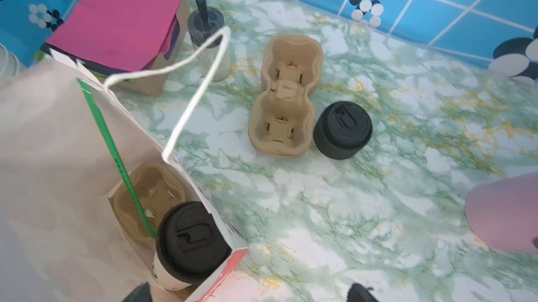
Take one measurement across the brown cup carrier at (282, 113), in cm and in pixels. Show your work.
True size ~ 21.9 cm
Edge pixels: (276, 157), (294, 35)
Size in the image = sqrt((294 - 276)**2 + (157 - 35)**2) = 123 px
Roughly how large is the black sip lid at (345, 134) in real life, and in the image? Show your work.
True size ~ 8.6 cm
Edge pixels: (323, 111), (360, 149)
Size in the image = sqrt((360 - 323)**2 + (149 - 111)**2) = 53 px
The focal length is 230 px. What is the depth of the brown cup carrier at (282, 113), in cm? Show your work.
Distance from the camera = focal length * true size / size in the image = 230 * 21.9 / 123 = 41.0 cm
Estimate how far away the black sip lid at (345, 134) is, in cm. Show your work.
Distance from the camera = focal length * true size / size in the image = 230 * 8.6 / 53 = 37.3 cm
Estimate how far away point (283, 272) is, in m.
0.38
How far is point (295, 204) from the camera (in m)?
0.41
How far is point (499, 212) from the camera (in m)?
0.34
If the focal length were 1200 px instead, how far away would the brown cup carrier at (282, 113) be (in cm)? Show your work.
Distance from the camera = focal length * true size / size in the image = 1200 * 21.9 / 123 = 213.7 cm
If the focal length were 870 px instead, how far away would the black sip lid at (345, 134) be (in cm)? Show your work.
Distance from the camera = focal length * true size / size in the image = 870 * 8.6 / 53 = 141.2 cm
